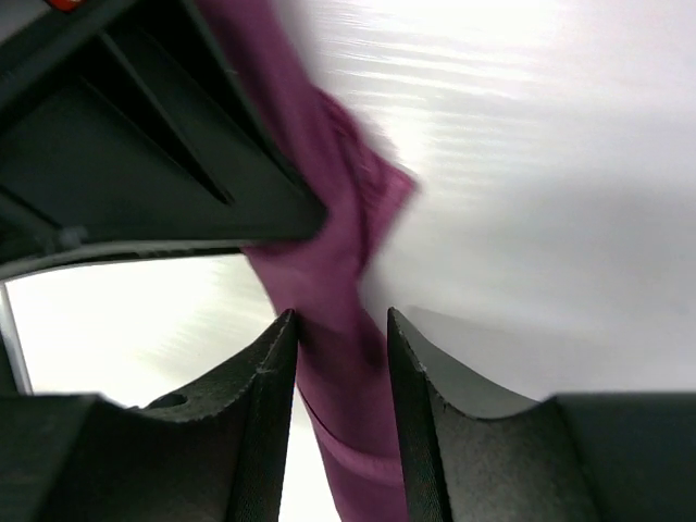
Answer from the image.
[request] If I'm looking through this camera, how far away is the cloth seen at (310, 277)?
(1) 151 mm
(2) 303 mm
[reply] (1) 151 mm
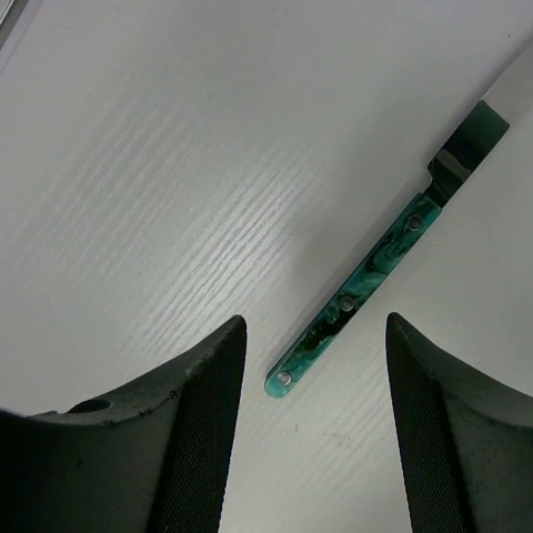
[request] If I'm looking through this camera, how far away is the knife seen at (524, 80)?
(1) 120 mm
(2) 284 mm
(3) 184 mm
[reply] (3) 184 mm
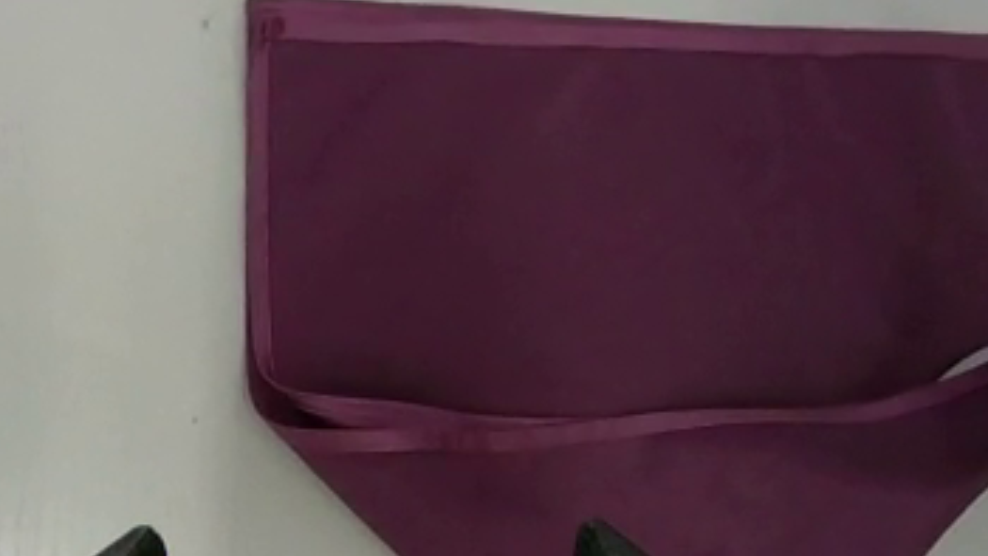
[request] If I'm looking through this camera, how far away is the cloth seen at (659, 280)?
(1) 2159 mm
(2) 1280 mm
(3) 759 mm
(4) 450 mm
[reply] (4) 450 mm
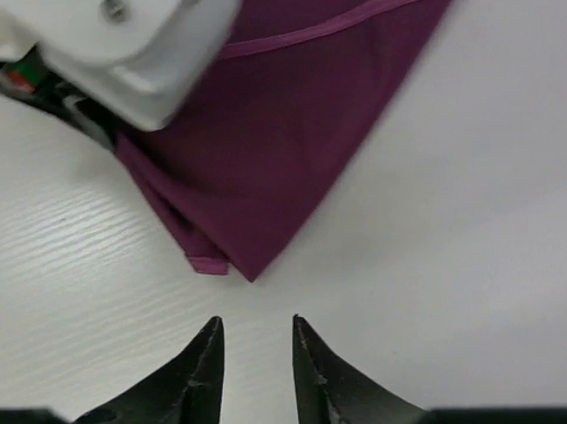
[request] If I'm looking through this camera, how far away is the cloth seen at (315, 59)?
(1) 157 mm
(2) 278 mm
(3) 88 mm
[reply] (2) 278 mm
